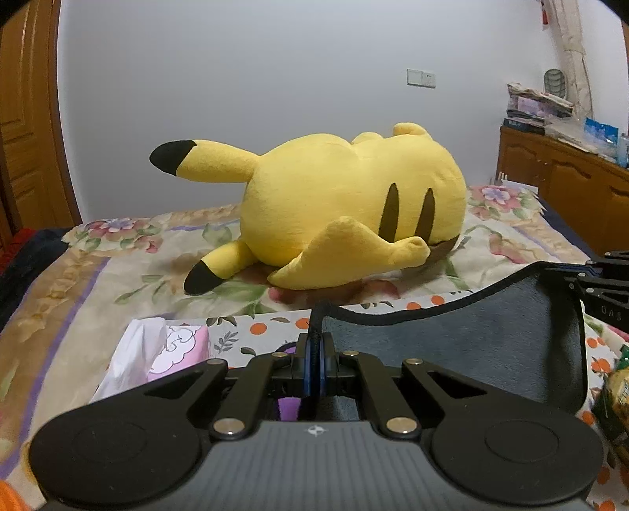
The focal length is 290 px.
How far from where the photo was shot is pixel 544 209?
723mm

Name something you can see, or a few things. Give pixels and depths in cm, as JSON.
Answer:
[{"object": "plush", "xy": [345, 204], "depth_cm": 40.4}, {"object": "bed", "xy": [79, 282], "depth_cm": 42.2}, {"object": "towel", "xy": [491, 346], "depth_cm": 19.6}]

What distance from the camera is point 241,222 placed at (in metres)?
0.438

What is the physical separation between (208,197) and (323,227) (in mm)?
1235

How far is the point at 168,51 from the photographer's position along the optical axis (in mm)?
981

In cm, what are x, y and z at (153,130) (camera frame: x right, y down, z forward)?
(-82.9, -72.1, 118.9)

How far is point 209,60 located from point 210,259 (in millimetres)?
1210

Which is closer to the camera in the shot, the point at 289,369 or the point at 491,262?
the point at 289,369

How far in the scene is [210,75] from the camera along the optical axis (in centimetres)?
110.4

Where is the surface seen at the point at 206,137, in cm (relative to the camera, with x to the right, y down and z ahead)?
(-54.7, -66.8, 127.1)

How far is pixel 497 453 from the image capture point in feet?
0.143

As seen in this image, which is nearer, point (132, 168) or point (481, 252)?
point (481, 252)

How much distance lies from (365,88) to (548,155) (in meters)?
1.040

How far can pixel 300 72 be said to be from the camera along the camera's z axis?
1.173m

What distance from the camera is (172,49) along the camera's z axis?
3.217 feet

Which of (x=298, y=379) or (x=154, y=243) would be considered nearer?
(x=298, y=379)

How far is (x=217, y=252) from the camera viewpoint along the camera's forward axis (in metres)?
0.470

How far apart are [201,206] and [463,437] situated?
1588 millimetres
